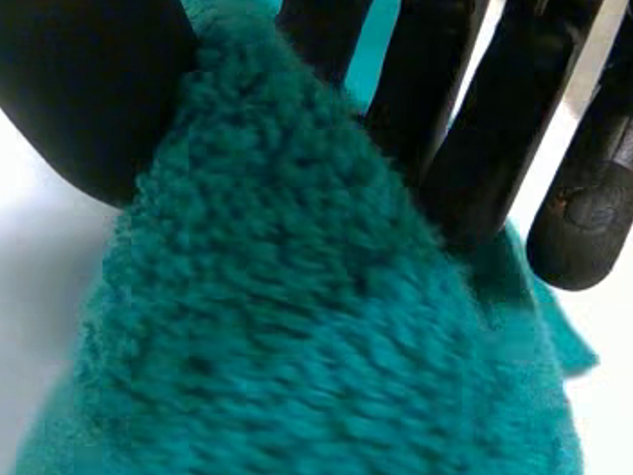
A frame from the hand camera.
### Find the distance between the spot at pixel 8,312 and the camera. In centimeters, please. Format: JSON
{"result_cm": 16.1}

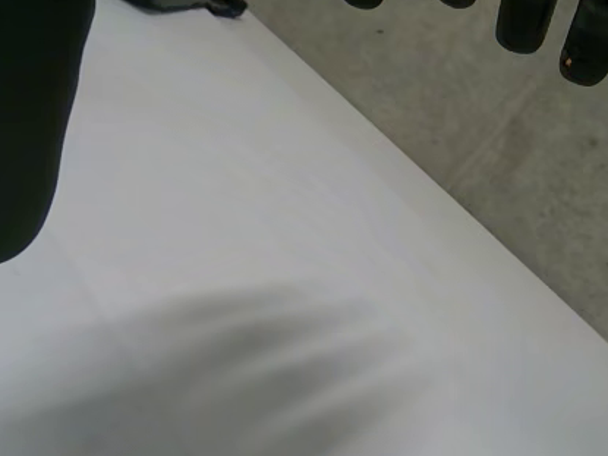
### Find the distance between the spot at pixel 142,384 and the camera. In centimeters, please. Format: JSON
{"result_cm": 20.0}

